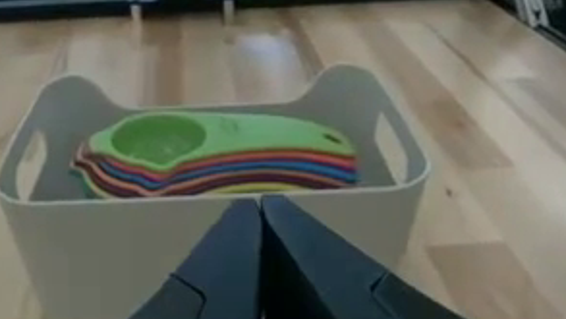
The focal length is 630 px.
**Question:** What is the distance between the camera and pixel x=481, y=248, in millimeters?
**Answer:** about 367 mm

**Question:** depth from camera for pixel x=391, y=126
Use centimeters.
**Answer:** about 34 cm

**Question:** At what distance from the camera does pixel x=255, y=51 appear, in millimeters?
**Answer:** about 620 mm

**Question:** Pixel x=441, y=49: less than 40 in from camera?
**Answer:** yes

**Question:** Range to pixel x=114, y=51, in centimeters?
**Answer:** about 62 cm

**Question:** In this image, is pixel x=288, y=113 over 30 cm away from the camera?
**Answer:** yes

